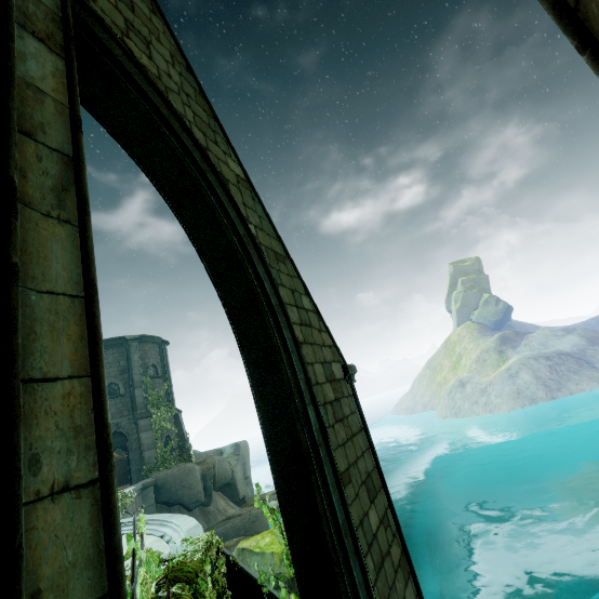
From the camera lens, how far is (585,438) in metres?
28.2

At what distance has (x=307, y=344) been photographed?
523 centimetres

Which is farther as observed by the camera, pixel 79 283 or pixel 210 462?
pixel 210 462

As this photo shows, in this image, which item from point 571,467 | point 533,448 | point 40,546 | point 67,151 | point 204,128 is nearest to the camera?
point 40,546

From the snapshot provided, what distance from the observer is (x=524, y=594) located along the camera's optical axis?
1875 centimetres

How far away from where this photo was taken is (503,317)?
6201cm

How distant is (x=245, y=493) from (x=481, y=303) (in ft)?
182

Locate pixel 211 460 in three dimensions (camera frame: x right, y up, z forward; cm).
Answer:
(-630, -1148, 2580)

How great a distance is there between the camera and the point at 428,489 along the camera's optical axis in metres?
36.3

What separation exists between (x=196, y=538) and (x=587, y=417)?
123ft

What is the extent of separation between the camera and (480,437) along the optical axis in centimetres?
3614

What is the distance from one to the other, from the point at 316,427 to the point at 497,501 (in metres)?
31.5

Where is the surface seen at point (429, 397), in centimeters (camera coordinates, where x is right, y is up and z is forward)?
(2356, -1736, 6246)

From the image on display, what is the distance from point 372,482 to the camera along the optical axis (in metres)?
5.49

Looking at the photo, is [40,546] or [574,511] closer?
[40,546]

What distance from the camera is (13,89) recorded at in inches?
85.8

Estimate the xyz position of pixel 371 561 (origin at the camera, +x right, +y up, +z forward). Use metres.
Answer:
(0.90, -3.21, 4.40)

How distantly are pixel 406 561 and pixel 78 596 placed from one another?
5.40 m

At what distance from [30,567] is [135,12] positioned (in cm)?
555

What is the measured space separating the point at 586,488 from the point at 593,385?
484 inches

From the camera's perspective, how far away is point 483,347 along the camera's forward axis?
48.2 meters

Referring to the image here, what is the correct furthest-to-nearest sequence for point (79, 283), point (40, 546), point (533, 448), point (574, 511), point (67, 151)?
point (533, 448)
point (574, 511)
point (67, 151)
point (79, 283)
point (40, 546)

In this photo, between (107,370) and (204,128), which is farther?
(107,370)
